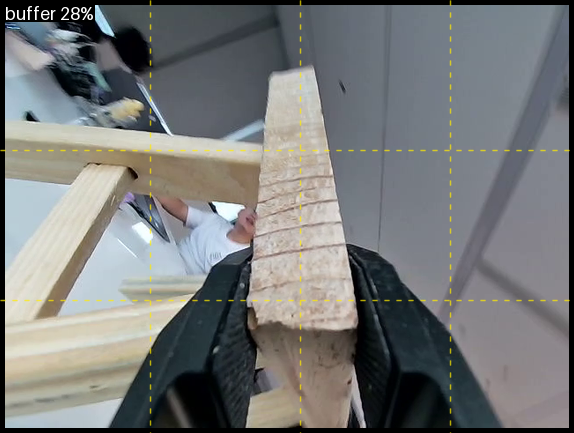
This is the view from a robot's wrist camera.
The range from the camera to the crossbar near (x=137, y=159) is 146 mm.
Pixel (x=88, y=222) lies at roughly 128 mm from the camera.
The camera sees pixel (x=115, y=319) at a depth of 95 mm.
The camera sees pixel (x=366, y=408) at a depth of 65 mm.
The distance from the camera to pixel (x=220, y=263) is 77 mm.
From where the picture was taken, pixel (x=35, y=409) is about 94 mm away.
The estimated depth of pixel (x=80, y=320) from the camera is 96 mm.
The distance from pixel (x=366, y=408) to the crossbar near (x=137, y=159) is 155 mm.
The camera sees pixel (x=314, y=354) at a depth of 70 mm.
